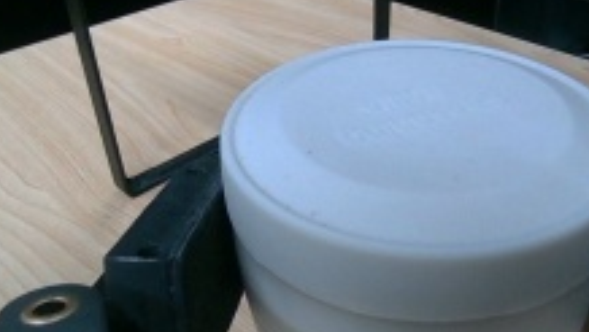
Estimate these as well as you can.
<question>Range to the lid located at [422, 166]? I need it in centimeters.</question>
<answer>approximately 7.4 cm</answer>
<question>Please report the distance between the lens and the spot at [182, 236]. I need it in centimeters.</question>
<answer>approximately 7.6 cm</answer>
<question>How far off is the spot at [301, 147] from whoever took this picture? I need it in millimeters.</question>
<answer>approximately 79 mm</answer>
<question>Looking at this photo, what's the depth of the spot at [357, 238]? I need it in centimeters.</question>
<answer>approximately 6.6 cm</answer>
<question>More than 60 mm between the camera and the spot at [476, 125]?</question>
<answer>yes</answer>
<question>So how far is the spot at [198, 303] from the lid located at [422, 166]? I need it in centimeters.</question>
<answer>approximately 3.4 cm</answer>
